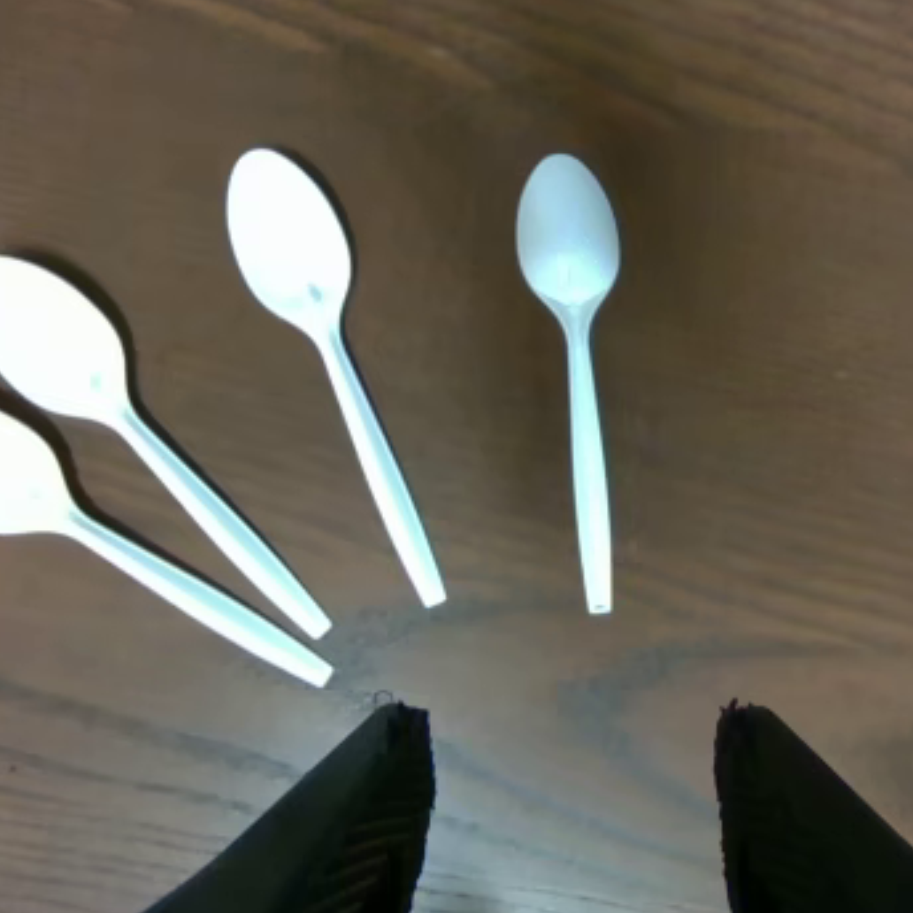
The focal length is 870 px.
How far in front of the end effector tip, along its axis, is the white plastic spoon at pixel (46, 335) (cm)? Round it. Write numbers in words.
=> twenty-one centimetres
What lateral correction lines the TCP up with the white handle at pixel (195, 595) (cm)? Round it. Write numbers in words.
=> left: thirteen centimetres
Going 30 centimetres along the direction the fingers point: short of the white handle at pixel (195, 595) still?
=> nope
